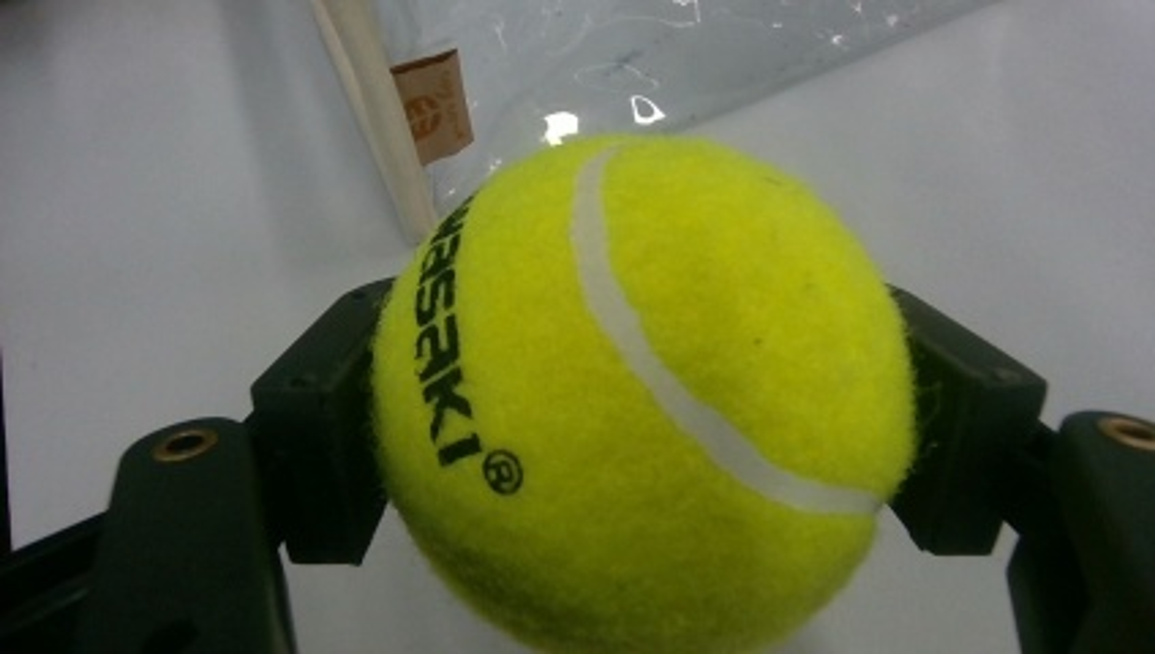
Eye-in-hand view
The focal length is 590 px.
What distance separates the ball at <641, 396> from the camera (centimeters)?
Around 5.9cm.
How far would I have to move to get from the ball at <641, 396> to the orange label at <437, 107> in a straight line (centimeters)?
About 11.8cm.
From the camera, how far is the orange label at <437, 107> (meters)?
About 0.149m.
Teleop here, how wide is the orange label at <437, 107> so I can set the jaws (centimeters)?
It's about 1.5cm across.
